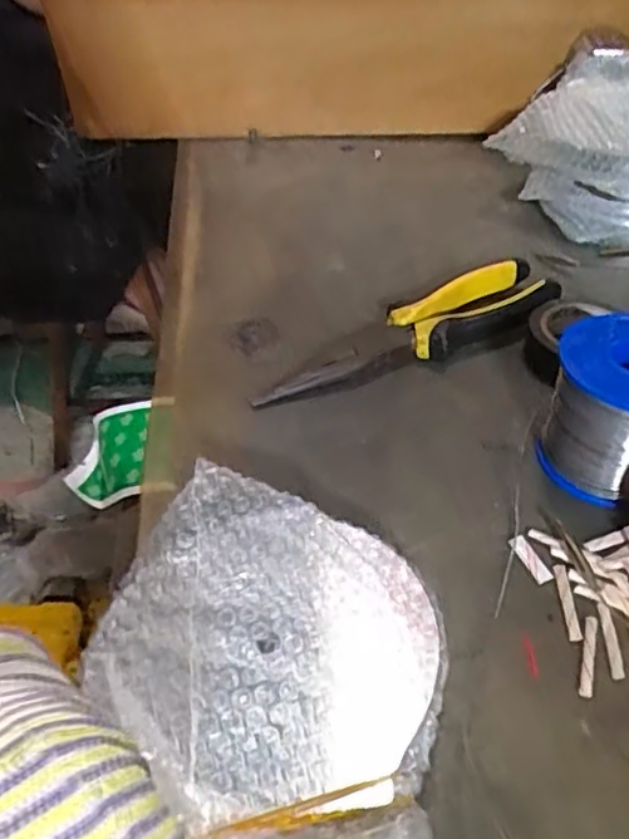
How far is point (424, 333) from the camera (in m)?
0.401
